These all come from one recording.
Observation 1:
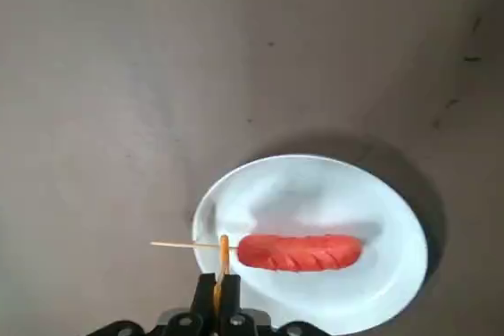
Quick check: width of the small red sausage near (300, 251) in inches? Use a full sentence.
The small red sausage near (300, 251) is approximately 1.0 inches in width.

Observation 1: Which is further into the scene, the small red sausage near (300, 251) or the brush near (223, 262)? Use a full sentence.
Of the small red sausage near (300, 251) and the brush near (223, 262), the one with the larger depth is the small red sausage.

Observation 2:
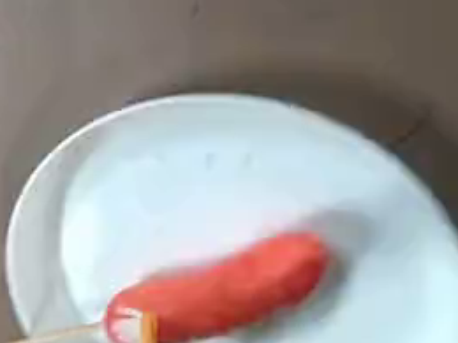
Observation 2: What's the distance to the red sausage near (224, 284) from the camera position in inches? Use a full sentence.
The distance between the camera and the red sausage near (224, 284) comes out to 10.2 inches.

